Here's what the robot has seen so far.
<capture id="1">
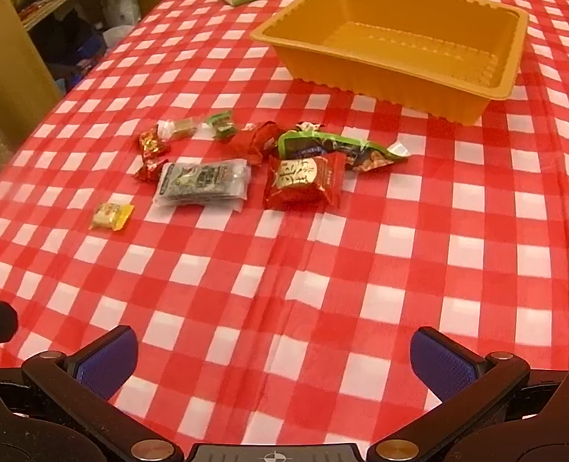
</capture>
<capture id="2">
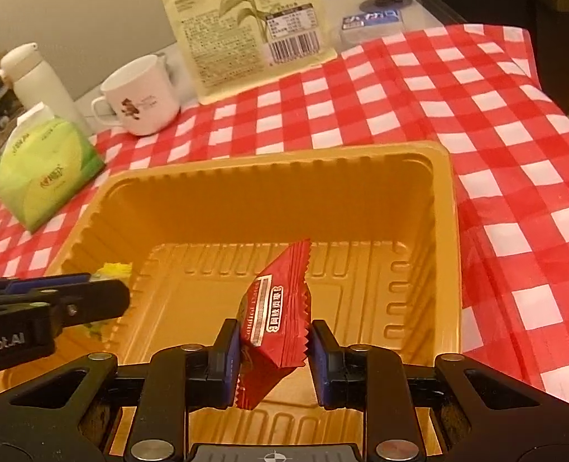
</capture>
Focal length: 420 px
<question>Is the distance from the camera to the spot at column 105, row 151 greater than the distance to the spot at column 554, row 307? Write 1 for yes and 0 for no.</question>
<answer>1</answer>
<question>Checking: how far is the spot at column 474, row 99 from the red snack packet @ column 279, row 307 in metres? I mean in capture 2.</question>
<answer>From the spot at column 474, row 99 to the red snack packet @ column 279, row 307 it is 0.339 m.</answer>
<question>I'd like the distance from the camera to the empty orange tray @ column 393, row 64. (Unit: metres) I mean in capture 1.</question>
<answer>The empty orange tray @ column 393, row 64 is at a depth of 0.347 m.</answer>
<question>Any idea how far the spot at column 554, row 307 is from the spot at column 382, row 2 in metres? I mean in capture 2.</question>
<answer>In the real scene, the spot at column 554, row 307 and the spot at column 382, row 2 are separated by 0.537 m, point to point.</answer>
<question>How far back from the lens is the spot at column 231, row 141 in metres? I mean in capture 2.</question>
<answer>The scene depth at the spot at column 231, row 141 is 0.433 m.</answer>
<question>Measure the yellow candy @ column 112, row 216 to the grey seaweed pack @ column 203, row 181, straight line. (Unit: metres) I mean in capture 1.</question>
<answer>A string stretched from the yellow candy @ column 112, row 216 to the grey seaweed pack @ column 203, row 181 would measure 0.099 m.</answer>
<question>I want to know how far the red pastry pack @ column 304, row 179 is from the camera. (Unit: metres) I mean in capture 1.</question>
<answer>The distance from the camera to the red pastry pack @ column 304, row 179 is 0.326 m.</answer>
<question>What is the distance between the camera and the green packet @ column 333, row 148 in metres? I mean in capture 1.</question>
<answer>The estimated depth of the green packet @ column 333, row 148 from the camera is 0.349 m.</answer>
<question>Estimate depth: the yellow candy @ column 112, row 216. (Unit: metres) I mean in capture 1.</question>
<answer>In camera coordinates, the yellow candy @ column 112, row 216 has a depth of 0.374 m.</answer>
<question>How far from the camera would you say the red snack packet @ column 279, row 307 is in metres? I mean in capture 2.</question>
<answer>In camera coordinates, the red snack packet @ column 279, row 307 has a depth of 0.129 m.</answer>
